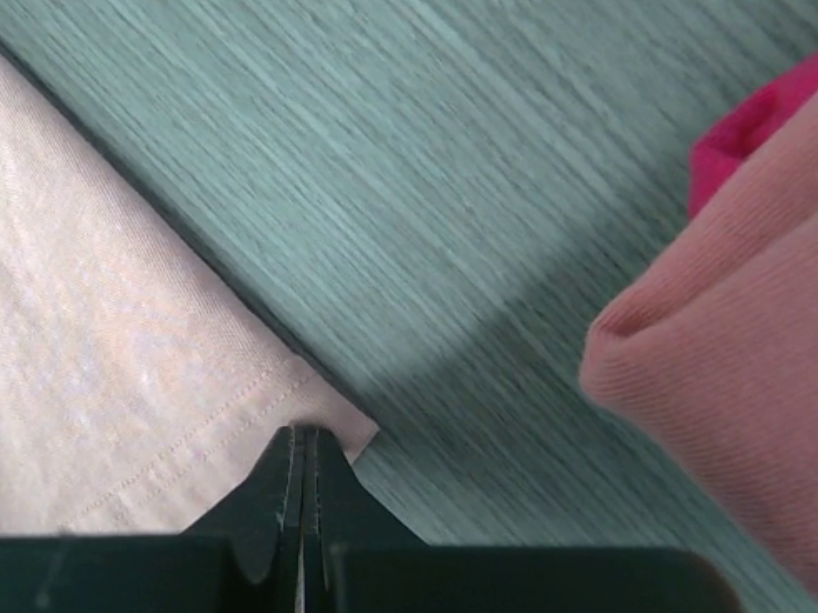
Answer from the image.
- If this photo were placed immediately to the left of another photo, would the pink cloth located at (17,358) be closer to the join than to this photo's outer edge?
- no
- Cutting the print down the middle and keeping only the left piece, would you still have most of the coral cloth located at (720,353)?
- no
